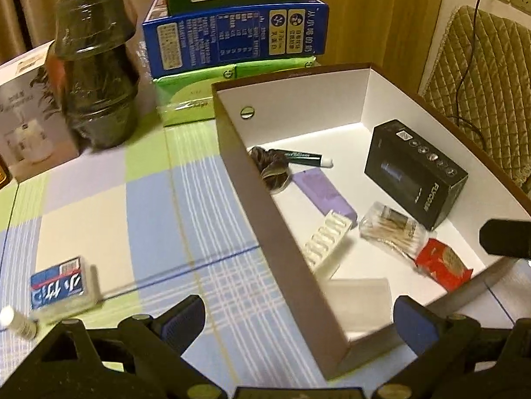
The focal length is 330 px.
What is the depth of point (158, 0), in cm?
45.8
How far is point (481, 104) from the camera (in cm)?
74.0
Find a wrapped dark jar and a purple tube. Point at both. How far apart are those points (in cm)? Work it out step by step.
Wrapped dark jar: at (97, 87), depth ≈ 37.6 cm
Purple tube: at (323, 194), depth ≈ 39.3 cm
Gap across the image ≈ 36.1 cm
Depth gap = 39.3 − 37.6 = 1.7 cm
Total distance = √(gap across the image² + depth gap²) = √(36.1² + 1.7²) = 36.1 cm
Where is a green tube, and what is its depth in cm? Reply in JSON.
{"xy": [302, 157], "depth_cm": 45.1}
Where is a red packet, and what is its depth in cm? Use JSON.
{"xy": [443, 268], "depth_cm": 32.8}
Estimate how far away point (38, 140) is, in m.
0.382
